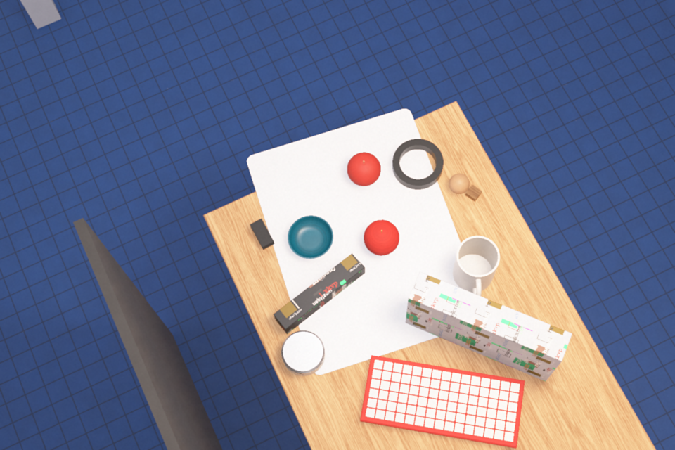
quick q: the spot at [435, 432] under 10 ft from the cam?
yes
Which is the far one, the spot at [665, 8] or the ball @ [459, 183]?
the spot at [665, 8]
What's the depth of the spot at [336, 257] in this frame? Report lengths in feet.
about 7.0 ft
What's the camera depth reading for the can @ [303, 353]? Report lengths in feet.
about 6.7 ft
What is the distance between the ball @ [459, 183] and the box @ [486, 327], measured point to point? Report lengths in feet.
about 1.2 ft
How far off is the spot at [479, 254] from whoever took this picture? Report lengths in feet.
about 7.0 ft
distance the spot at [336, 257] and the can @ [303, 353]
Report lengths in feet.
about 0.7 ft
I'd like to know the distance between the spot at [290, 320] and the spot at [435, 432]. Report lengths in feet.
about 1.2 ft
